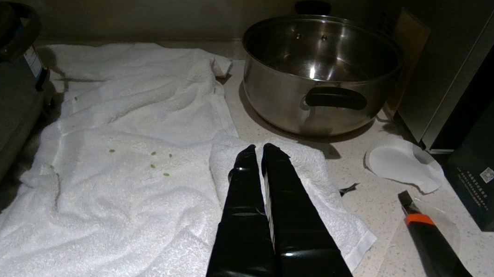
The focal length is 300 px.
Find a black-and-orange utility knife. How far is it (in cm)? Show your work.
Pixel: (444, 263)
Edge pixels: (425, 273), (456, 253)
Size in the image = sqrt((456 - 425)**2 + (273 - 253)**2) = 37 px
True size ~ 3.7 cm
Distance = focal length * true size / size in the image = 300 * 3.7 / 37 = 30.0 cm
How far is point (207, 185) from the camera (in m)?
0.390
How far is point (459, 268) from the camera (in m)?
0.307
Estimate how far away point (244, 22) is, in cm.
63.5
